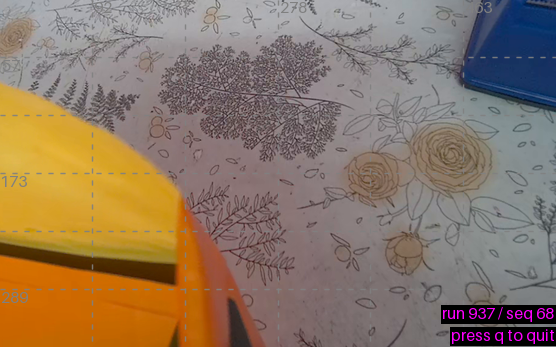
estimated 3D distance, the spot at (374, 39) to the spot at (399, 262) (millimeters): 133
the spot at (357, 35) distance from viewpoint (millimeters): 281
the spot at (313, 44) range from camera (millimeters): 284
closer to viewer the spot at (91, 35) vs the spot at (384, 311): spot at (384, 311)
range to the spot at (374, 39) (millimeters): 278
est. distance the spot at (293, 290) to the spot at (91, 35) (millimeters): 252
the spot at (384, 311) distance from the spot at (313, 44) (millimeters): 159
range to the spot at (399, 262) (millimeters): 230
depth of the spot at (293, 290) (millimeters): 232
